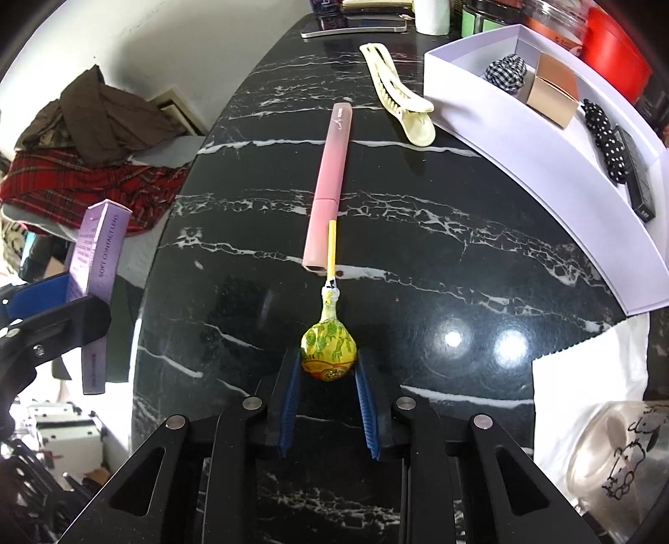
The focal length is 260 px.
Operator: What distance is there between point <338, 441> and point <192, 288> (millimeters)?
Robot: 136 millimeters
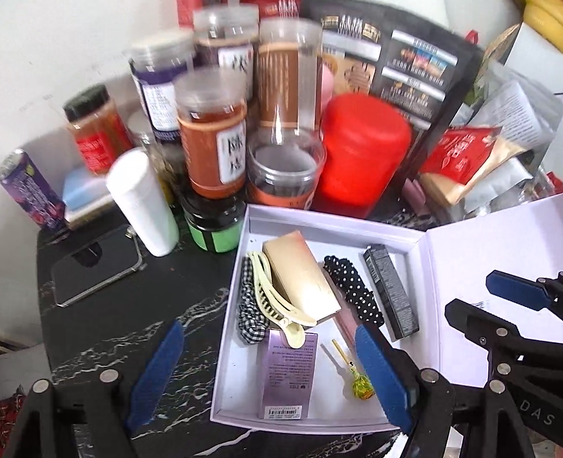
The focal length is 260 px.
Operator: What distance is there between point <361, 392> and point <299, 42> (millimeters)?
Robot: 336 millimeters
